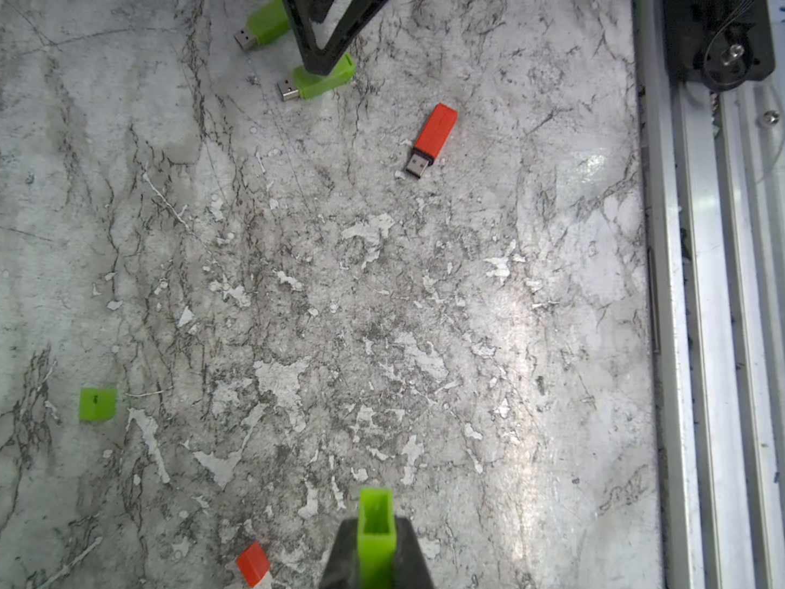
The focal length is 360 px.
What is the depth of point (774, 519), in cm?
21.1
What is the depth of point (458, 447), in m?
0.217
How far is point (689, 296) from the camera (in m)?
0.234
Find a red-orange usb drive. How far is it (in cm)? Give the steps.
Position in the image: (437, 129)
Opposite edges: (413, 174), (449, 107)
Apparent span = √((449 − 413)² + (174 − 107)²) = 76 px
True span ≈ 5.3 cm
Depth = focal length × true span / apparent span = 360 × 5.3 / 76 = 25.1 cm
